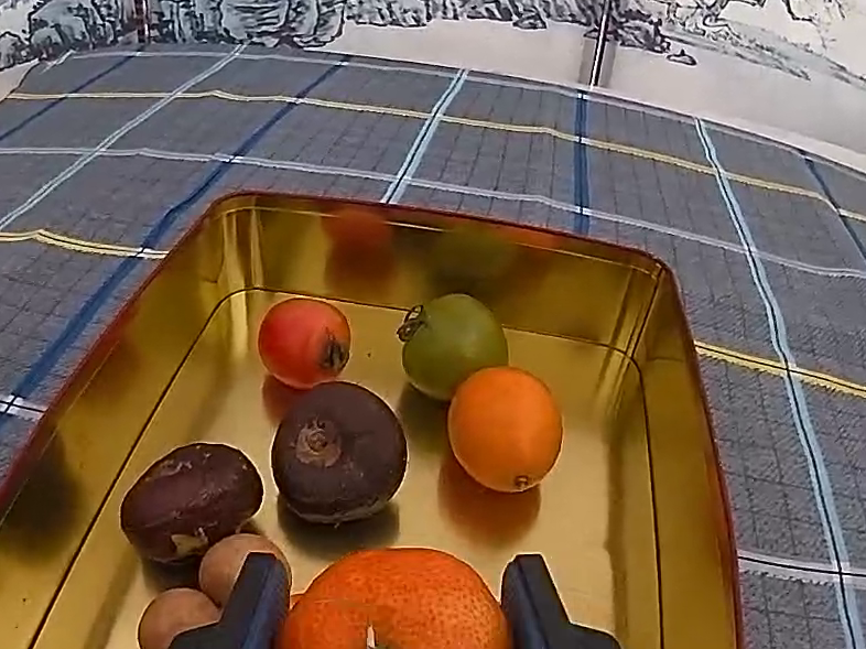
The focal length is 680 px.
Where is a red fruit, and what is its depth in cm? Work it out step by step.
Location: (303, 344)
Edges: (257, 343), (350, 343)
Size in the image = 350 - 257 = 93 px
Physical size ≈ 3.2 cm
Depth = focal length * physical size / size in the image = 680 * 3.2 / 93 = 23.4 cm
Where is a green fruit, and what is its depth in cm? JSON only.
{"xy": [454, 344], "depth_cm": 22.2}
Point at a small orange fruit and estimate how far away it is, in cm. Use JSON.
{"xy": [502, 426], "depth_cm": 19.7}
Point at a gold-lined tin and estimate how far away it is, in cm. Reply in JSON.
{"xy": [689, 422], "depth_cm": 18.8}
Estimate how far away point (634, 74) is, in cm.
64.2
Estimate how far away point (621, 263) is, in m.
0.239
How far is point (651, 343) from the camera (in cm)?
24.2
